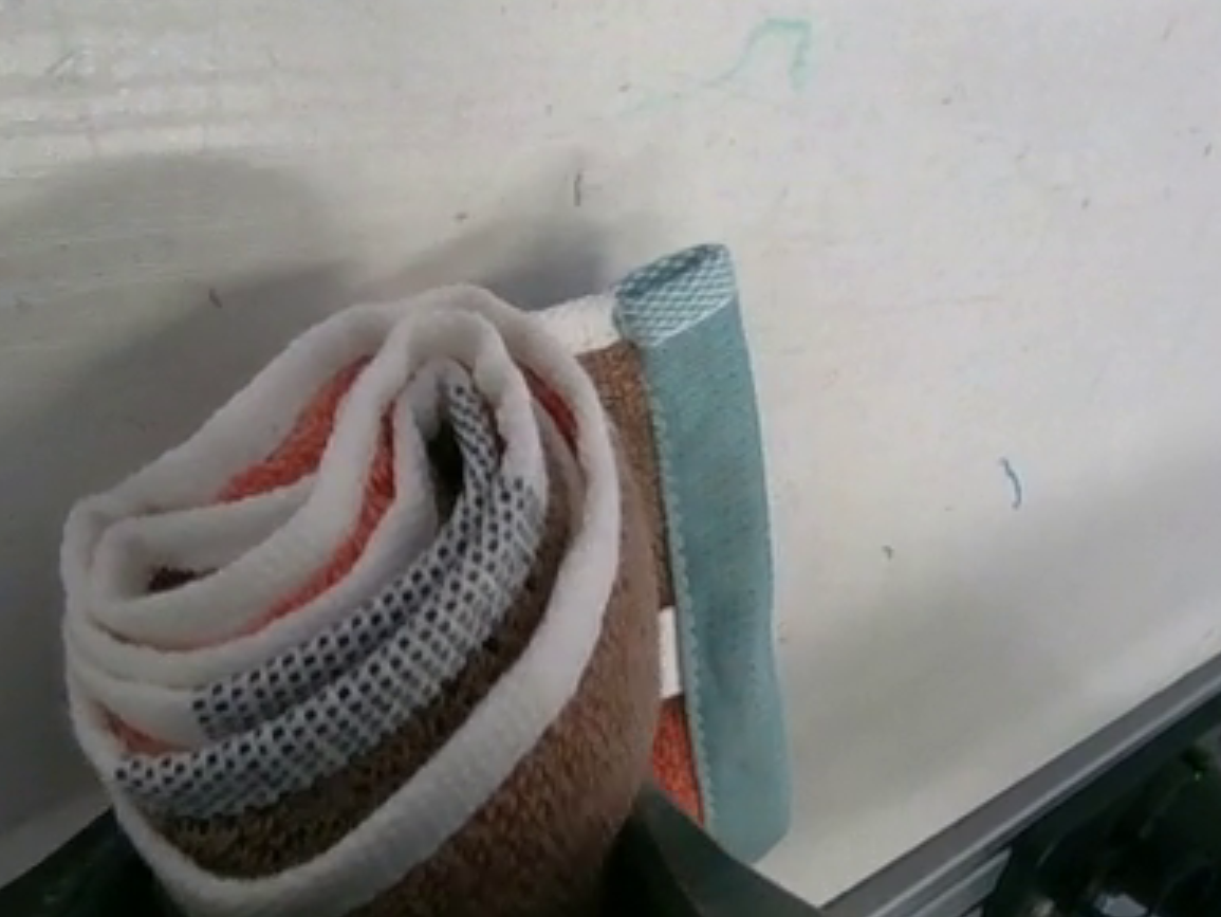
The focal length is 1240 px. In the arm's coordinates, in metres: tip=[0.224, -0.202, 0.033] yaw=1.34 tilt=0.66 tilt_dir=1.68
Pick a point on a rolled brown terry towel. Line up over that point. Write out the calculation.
Rolled brown terry towel: pixel (391, 756)
Spot straight below the gripper: (299, 667)
Offset right in the picture ≈ -0.018 m (measured parallel to the ground, though from here the point appears right of the landing spot)
Offset up in the picture ≈ 0.035 m (measured parallel to the ground, though from here the point appears below the landing spot)
Picture right, in the arm's axes = (cos(yaw), sin(yaw)) = (cos(1.34), sin(1.34)) = (0.229, 0.973)
Picture up, in the arm's axes = (-sin(yaw), cos(yaw)) = (-0.973, 0.229)
Move = offset right × picture right + offset up × picture up = -0.018 × (0.229, 0.973) + 0.035 × (-0.973, 0.229) = (-0.038, -0.009) m
New position = tip + move = (0.224, -0.202) + (-0.038, -0.009) = (0.186, -0.211) m
Length of the move = √((-0.038)² + (-0.009)²) = 0.039 m
Lined up to begin with (within 0.02 m)? 0.039 ≥ 0.02, so no
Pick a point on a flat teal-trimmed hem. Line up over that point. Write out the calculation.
Flat teal-trimmed hem: pixel (721, 531)
Spot straight below the gripper: (299, 667)
Offset right in the picture ≈ 0.055 m
Offset up in the picture ≈ 0.012 m
Picture right, in the arm's axes = (cos(yaw), sin(yaw)) = (cos(1.34), sin(1.34)) = (0.229, 0.973)
Picture up, in the arm's axes = (-sin(yaw), cos(yaw)) = (-0.973, 0.229)
Move = offset right × picture right + offset up × picture up = 0.055 × (0.229, 0.973) + 0.012 × (-0.973, 0.229) = (0.001, 0.056) m
New position = tip + move = (0.224, -0.202) + (0.001, 0.056) = (0.225, -0.146) m
Length of the move = √(0.001² + 0.056²) = 0.056 m
Lined up to begin with (within 0.02 m)? 0.056 ≥ 0.02, so no
